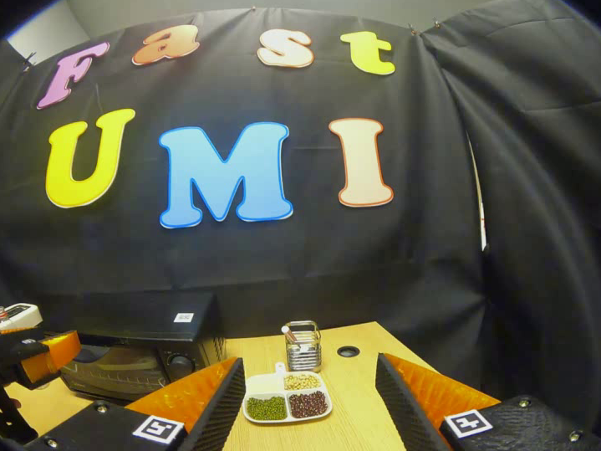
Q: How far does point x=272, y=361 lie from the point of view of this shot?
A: 52.5 centimetres.
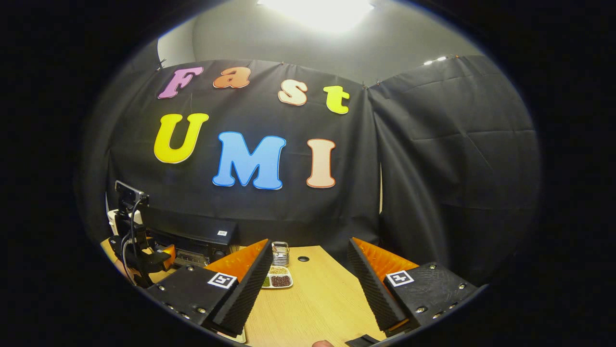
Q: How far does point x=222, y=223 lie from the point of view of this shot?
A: 49.7 centimetres.
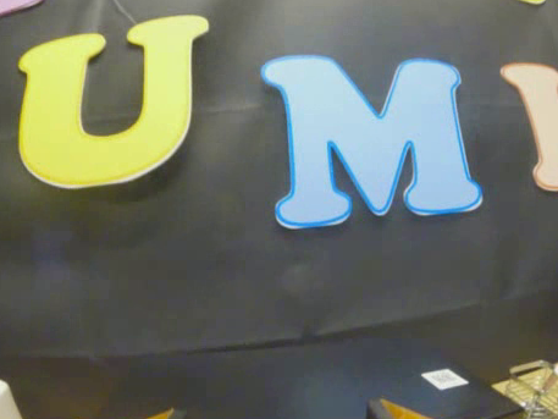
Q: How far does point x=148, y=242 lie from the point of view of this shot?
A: 57.0 centimetres.
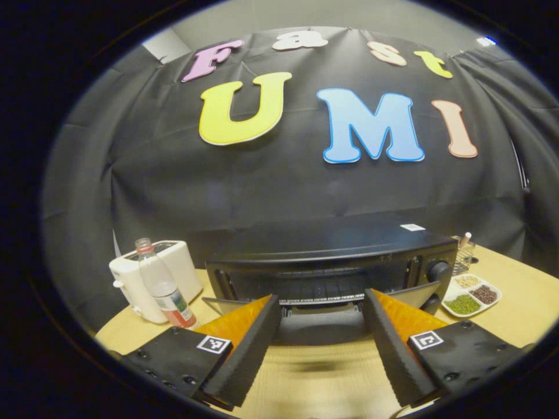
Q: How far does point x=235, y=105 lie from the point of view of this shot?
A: 56.7 centimetres.
